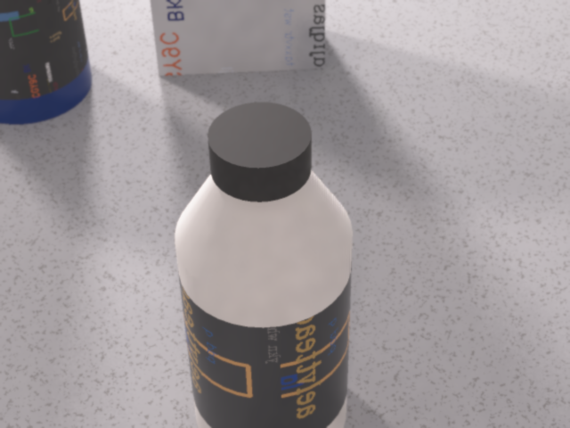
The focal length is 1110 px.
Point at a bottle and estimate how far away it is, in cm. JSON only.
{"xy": [265, 278], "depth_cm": 32.4}
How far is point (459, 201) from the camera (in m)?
0.488
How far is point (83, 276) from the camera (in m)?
0.458
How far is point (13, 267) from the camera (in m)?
0.463
